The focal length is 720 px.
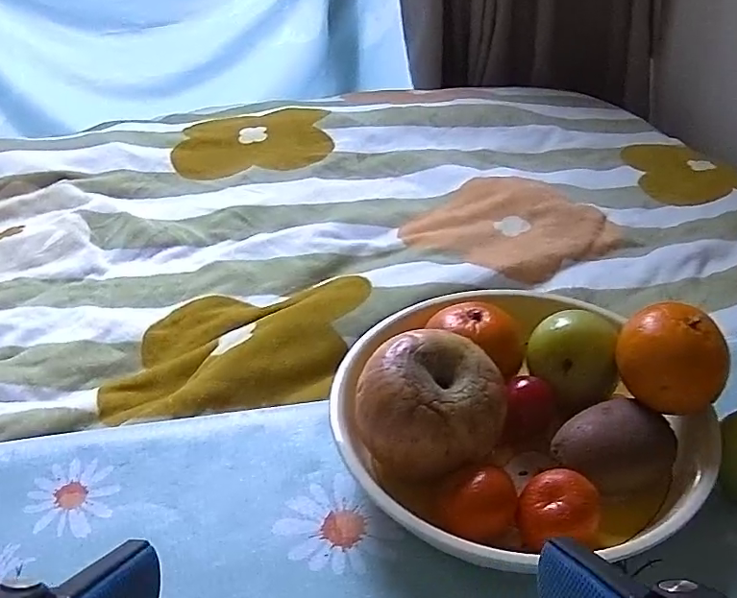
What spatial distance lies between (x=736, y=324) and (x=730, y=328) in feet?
0.040

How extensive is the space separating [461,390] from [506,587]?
0.304ft

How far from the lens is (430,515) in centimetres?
31.0

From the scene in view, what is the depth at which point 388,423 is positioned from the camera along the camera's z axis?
12.33 inches

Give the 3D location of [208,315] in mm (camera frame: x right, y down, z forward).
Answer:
(-180, 17, 794)

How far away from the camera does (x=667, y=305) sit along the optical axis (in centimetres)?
34.3

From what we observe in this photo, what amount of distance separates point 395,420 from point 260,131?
948 millimetres

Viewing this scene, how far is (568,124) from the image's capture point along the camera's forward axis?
1.271 metres

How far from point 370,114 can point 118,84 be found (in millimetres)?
652

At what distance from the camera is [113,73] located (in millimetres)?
1490

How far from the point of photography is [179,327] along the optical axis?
0.781 m

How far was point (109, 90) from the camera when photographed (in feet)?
4.932

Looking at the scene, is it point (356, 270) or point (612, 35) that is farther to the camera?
point (612, 35)

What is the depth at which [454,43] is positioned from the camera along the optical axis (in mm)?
1539

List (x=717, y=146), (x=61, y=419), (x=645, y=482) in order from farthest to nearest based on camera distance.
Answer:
(x=717, y=146)
(x=61, y=419)
(x=645, y=482)

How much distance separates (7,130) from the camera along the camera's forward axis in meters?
1.486

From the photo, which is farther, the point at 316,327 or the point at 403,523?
the point at 316,327

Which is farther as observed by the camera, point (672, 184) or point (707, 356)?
point (672, 184)

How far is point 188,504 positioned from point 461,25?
1.403 m

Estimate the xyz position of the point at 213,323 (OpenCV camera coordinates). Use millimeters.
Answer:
(-170, 26, 777)

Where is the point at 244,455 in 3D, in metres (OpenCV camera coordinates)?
(-0.066, 0.083, 0.371)

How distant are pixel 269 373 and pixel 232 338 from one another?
7.8 cm

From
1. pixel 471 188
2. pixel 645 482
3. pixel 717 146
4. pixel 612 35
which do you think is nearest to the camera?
pixel 645 482
